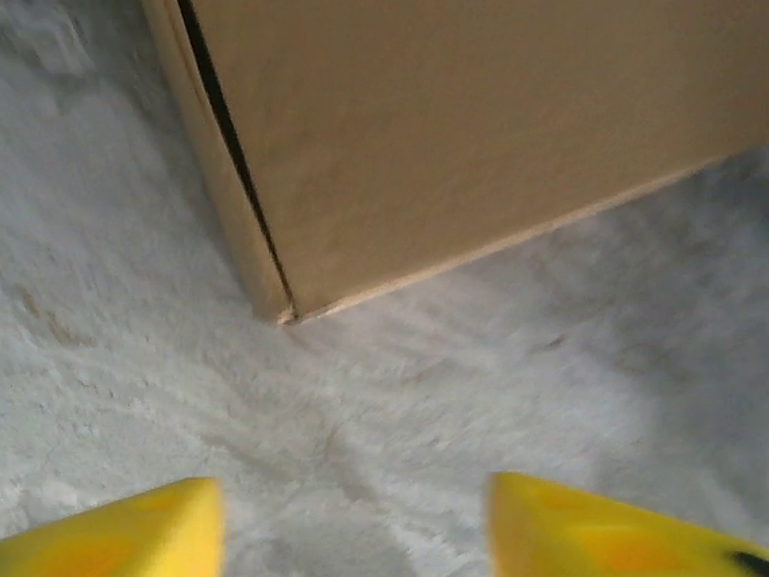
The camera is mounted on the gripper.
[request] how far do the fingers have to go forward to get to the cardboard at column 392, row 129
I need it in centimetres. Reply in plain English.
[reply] Looking down the gripper's axis, the fingertips are behind the cardboard at column 392, row 129 by 12.4 centimetres.
